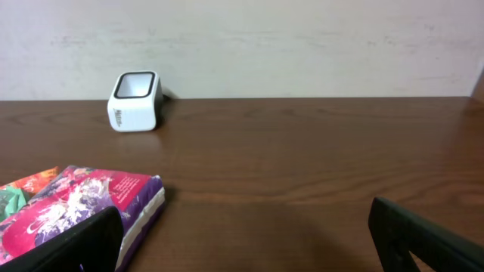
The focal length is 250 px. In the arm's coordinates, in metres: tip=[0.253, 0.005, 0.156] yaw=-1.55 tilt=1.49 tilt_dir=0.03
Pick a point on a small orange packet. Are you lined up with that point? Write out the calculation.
Small orange packet: pixel (32, 183)
Where the gripper would land if lowered straight down: below the picture
Error right in the picture ≈ -0.269 m
Error up in the picture ≈ 0.173 m
Picture right, in the arm's axes = (cos(yaw), sin(yaw)) = (cos(-1.55), sin(-1.55)) = (0.021, -1.000)
Picture up, in the arm's axes = (-sin(yaw), cos(yaw)) = (1.000, 0.021)
Move = error right × picture right + error up × picture up = -0.269 × (0.021, -1.000) + 0.173 × (1.000, 0.021) = (0.167, 0.273) m
Target = tip + move = (0.253, 0.005) + (0.167, 0.273) = (0.420, 0.278) m
Length of the move = √(0.167² + 0.273²) = 0.320 m
Lined up (within 0.02 m)? 0.320 ≥ 0.02, so no
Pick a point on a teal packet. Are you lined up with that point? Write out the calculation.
Teal packet: pixel (13, 196)
Where the gripper would land if lowered straight down: below the picture
Error right in the picture ≈ -0.246 m
Error up in the picture ≈ 0.127 m
Picture right, in the arm's axes = (cos(yaw), sin(yaw)) = (cos(-1.55), sin(-1.55)) = (0.021, -1.000)
Picture up, in the arm's axes = (-sin(yaw), cos(yaw)) = (1.000, 0.021)
Move = error right × picture right + error up × picture up = -0.246 × (0.021, -1.000) + 0.127 × (1.000, 0.021) = (0.122, 0.249) m
Target = tip + move = (0.253, 0.005) + (0.122, 0.249) = (0.375, 0.254) m
Length of the move = √(0.122² + 0.249²) = 0.277 m
Lined up (within 0.02 m)? 0.277 ≥ 0.02, so no
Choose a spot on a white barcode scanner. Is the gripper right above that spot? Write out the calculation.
White barcode scanner: pixel (134, 102)
Where the gripper would land if lowered straight down: below the picture
Error right in the picture ≈ -0.202 m
Error up in the picture ≈ 0.360 m
Picture right, in the arm's axes = (cos(yaw), sin(yaw)) = (cos(-1.55), sin(-1.55)) = (0.021, -1.000)
Picture up, in the arm's axes = (-sin(yaw), cos(yaw)) = (1.000, 0.021)
Move = error right × picture right + error up × picture up = -0.202 × (0.021, -1.000) + 0.360 × (1.000, 0.021) = (0.356, 0.210) m
Target = tip + move = (0.253, 0.005) + (0.356, 0.210) = (0.609, 0.215) m
Length of the move = √(0.356² + 0.210²) = 0.413 m
Lined up (within 0.02 m)? 0.413 ≥ 0.02, so no
